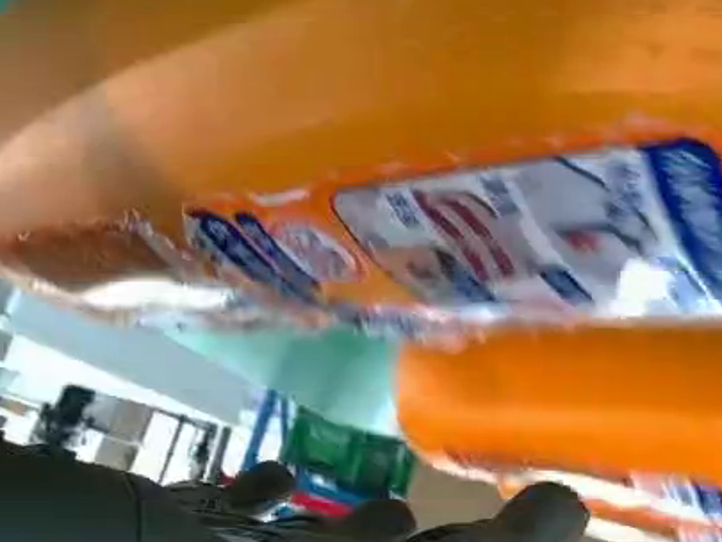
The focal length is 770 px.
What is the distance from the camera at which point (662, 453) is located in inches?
8.25

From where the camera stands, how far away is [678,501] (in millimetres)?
217

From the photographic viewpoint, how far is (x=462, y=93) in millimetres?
86

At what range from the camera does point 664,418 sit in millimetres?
207

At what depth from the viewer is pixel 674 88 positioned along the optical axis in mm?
73

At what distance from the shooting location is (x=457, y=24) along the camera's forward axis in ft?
0.28

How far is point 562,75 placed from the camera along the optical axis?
0.08 metres

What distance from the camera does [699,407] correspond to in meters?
0.20
